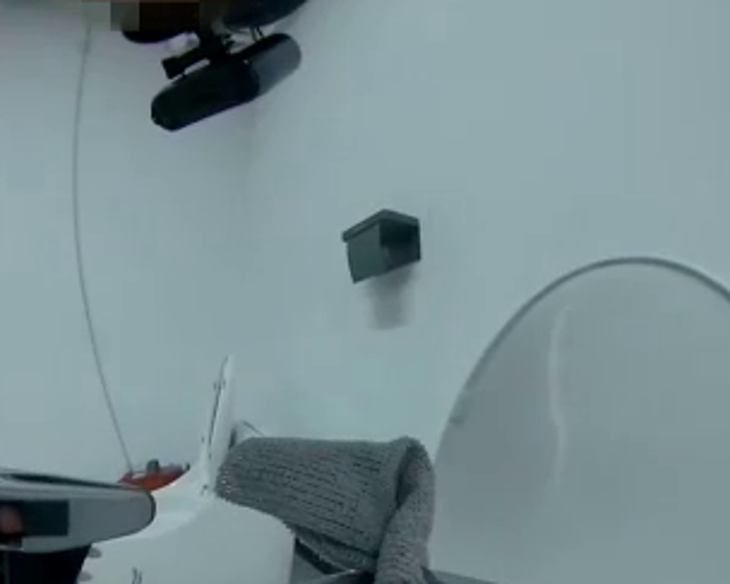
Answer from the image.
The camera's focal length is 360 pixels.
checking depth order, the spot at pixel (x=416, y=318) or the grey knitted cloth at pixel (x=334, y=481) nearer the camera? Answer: grey knitted cloth at pixel (x=334, y=481)
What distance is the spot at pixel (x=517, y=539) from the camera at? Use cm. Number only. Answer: 26.6
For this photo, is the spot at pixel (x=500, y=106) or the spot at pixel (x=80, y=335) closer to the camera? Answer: spot at pixel (x=500, y=106)
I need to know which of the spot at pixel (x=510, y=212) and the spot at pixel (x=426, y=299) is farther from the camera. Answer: spot at pixel (x=426, y=299)
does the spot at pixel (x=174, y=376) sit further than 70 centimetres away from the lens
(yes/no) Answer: yes
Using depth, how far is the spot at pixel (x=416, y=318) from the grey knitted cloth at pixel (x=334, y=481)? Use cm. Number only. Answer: 81.5
